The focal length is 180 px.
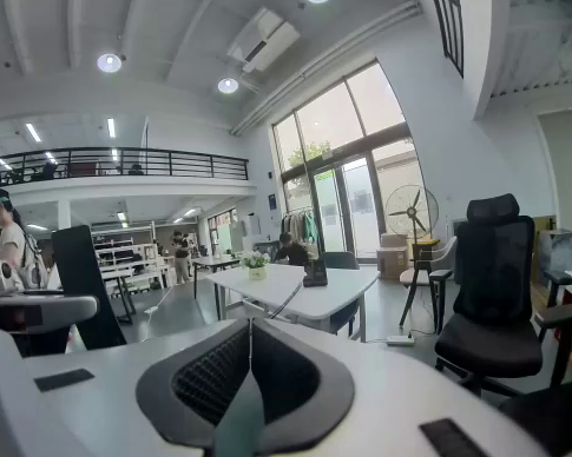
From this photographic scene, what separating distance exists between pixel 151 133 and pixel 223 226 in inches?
151.56

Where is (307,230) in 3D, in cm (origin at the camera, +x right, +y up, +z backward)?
(50.1, -4.0, -423.1)

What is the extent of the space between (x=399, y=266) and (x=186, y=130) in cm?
633.3

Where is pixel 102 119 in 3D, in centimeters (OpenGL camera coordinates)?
(-593.1, 383.3, -347.6)

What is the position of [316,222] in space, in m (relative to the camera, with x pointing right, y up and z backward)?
(0.786, 0.167, -4.607)

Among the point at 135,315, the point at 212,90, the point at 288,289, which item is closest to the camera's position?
the point at 288,289

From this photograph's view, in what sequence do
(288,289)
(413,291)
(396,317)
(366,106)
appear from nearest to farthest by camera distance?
1. (288,289)
2. (413,291)
3. (396,317)
4. (366,106)

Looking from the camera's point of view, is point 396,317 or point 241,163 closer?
point 396,317

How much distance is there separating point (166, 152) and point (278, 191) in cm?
336.2

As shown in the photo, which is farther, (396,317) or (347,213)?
(347,213)

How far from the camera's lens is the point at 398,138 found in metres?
3.151

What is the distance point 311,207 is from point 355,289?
404.3cm

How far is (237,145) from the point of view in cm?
581.4

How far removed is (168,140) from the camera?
4110 millimetres

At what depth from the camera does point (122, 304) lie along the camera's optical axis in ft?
7.768

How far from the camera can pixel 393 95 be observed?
2993mm

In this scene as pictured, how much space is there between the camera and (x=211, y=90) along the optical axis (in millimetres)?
4658

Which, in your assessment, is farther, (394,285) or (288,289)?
(394,285)

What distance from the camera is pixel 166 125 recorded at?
163.19 inches

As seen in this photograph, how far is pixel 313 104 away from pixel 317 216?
305.0 centimetres

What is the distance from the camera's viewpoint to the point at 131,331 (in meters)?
1.498

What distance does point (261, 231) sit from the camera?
18.755 feet

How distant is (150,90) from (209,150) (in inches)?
114.36
